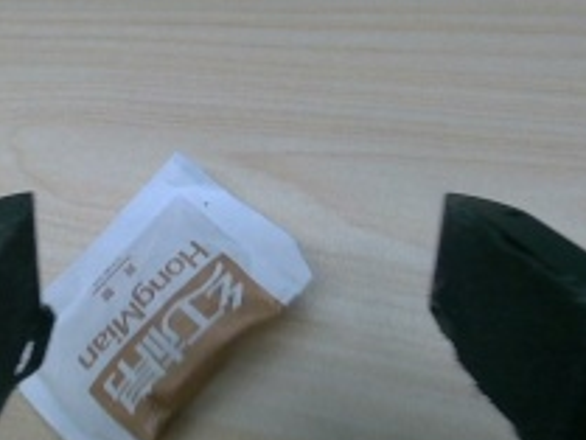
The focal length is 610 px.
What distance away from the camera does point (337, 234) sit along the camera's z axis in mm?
156

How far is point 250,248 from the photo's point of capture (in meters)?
0.14

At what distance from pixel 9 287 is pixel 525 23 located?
0.17 meters

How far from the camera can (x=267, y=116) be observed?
17.4 cm

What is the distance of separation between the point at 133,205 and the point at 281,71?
0.209 feet

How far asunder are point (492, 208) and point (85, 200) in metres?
0.11

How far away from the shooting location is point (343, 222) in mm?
157

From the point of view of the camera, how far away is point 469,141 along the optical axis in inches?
6.64

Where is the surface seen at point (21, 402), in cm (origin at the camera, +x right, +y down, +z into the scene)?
(-6.3, 4.3, 13.5)

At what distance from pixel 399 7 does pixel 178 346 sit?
5.01 inches

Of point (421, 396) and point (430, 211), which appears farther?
point (430, 211)

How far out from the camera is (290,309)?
0.15 metres

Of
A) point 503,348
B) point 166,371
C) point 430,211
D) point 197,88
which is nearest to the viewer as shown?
point 503,348

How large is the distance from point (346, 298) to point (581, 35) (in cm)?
10.5

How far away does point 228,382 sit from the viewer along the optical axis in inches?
5.41

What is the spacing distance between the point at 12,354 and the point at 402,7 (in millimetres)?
159

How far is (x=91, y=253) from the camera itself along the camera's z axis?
0.482 feet

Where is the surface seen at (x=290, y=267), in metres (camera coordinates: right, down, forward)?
(-0.001, 0.011, 0.138)

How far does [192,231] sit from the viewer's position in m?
0.14

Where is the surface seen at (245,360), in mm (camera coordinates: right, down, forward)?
(-11, 32, 140)

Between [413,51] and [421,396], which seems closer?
[421,396]

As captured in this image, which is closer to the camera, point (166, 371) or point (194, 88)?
point (166, 371)

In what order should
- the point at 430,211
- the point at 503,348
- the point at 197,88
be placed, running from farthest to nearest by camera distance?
the point at 197,88
the point at 430,211
the point at 503,348
